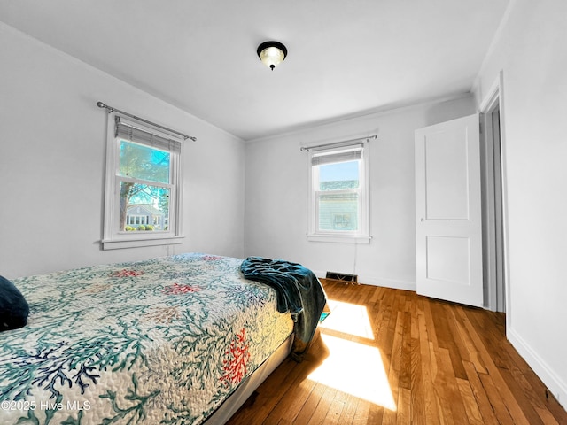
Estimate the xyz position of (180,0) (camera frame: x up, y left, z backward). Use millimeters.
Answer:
(1579, 768, -1695)

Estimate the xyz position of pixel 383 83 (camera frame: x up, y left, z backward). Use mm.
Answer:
(1524, -1179, -2693)

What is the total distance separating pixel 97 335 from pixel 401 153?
3.64m

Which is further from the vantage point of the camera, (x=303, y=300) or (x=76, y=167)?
(x=76, y=167)

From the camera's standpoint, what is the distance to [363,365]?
1.55 m

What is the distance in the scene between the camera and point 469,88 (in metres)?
2.78

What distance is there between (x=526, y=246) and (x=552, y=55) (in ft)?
3.92

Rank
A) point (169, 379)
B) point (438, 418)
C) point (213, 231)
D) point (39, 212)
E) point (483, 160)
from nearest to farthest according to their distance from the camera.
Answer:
point (169, 379) < point (438, 418) < point (39, 212) < point (483, 160) < point (213, 231)

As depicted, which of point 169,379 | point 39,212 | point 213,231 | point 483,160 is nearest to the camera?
point 169,379

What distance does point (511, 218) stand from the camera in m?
1.81

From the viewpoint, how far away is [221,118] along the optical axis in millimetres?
3619

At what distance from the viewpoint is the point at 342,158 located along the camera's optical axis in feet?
12.1

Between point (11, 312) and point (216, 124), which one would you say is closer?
point (11, 312)

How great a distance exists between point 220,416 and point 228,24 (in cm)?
264

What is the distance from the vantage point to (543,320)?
1405 mm

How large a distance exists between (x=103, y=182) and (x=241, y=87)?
6.31 ft

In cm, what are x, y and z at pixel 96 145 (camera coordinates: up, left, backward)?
(72, 202, -245)

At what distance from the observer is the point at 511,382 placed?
4.53 ft

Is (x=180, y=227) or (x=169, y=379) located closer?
(x=169, y=379)

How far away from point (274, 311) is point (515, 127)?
2233 mm

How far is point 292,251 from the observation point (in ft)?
13.5

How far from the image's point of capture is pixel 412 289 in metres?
3.12

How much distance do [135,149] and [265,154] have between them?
2.17 metres
